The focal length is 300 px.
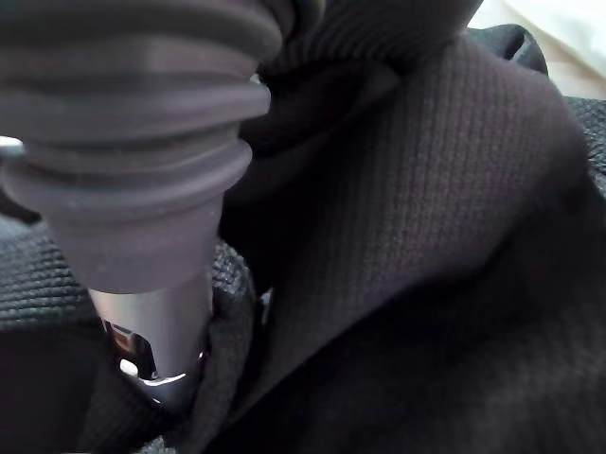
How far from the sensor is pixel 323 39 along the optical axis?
0.072m

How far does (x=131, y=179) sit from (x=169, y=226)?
0.043 feet

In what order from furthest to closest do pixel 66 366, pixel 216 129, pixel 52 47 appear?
1. pixel 66 366
2. pixel 216 129
3. pixel 52 47

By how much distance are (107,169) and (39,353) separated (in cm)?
6.5

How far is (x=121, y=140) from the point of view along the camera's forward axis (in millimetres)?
56

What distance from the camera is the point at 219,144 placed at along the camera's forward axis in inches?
2.71

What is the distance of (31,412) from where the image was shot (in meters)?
0.086

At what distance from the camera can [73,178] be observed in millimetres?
61

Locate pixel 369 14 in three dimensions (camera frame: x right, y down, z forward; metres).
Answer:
(0.017, -0.052, 0.068)

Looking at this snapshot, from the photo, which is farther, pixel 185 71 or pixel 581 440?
pixel 581 440

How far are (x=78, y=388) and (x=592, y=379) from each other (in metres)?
0.144

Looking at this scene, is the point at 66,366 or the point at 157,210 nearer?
the point at 157,210

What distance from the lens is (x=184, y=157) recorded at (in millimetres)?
64

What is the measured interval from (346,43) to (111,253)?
0.074m

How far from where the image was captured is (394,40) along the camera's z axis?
70mm

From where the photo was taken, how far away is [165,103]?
0.177 ft

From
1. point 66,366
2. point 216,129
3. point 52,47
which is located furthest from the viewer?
point 66,366

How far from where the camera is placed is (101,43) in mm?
47

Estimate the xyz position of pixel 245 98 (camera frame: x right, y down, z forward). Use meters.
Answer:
(-0.011, -0.032, 0.066)

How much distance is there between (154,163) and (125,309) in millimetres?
35

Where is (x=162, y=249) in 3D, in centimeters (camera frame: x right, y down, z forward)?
(-3.1, 0.2, 7.1)

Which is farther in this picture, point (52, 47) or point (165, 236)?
point (165, 236)
